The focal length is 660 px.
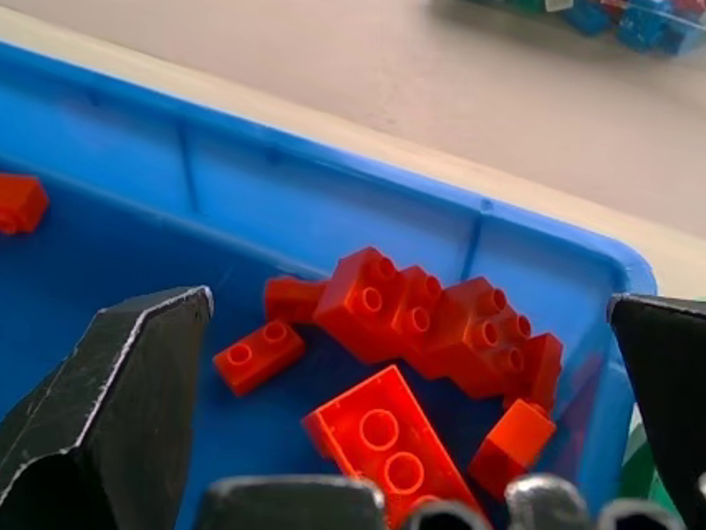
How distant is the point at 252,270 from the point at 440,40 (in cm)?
20.9

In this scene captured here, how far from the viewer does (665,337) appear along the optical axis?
0.08 m

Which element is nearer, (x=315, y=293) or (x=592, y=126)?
(x=315, y=293)

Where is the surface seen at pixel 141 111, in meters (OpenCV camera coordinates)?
(-0.076, -0.055, 0.240)

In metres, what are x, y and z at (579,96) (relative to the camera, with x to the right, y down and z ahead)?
(0.126, -0.093, 0.364)

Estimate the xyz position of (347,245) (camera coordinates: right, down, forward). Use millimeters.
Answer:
(-2, -7, 243)

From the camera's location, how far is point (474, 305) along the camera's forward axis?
0.22m

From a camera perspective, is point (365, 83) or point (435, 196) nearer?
point (435, 196)

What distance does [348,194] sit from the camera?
8.91 inches

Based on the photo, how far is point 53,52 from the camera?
1.241 ft

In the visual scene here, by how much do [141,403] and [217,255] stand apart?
203mm

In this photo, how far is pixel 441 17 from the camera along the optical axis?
41.1 centimetres

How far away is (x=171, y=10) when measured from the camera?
41.1 centimetres

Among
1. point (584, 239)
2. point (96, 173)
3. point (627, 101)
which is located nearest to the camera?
point (584, 239)

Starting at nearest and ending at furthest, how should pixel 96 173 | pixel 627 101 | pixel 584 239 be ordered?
pixel 584 239, pixel 96 173, pixel 627 101

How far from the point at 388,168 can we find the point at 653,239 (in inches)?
5.79

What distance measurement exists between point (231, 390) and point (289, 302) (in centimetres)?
3.8

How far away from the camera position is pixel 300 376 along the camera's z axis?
236 millimetres

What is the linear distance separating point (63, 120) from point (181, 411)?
217 millimetres

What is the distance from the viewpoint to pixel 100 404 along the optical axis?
0.206ft

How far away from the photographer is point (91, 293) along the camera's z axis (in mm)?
254

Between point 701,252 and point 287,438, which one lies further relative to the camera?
point 701,252

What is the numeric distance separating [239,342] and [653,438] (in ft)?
0.57
